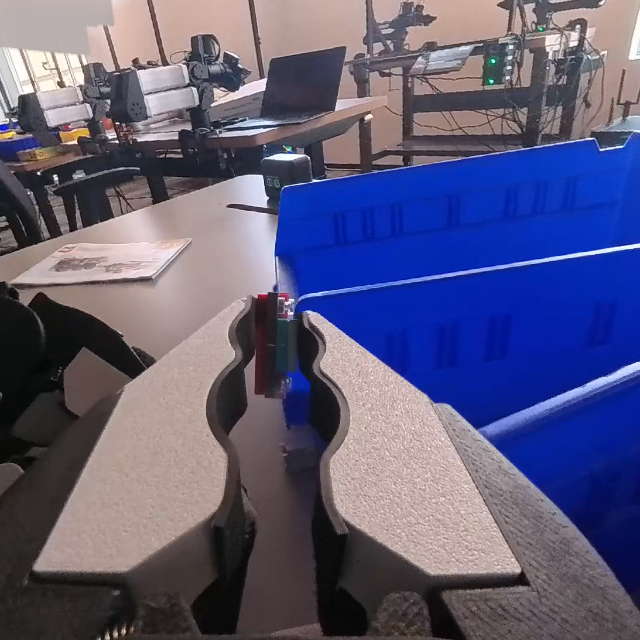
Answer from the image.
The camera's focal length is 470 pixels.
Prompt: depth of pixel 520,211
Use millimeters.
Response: Around 405 millimeters

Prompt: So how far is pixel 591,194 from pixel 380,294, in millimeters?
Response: Around 295 millimeters

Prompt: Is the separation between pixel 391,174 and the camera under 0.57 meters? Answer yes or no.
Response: Yes

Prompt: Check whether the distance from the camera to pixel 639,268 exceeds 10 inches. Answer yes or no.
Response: No

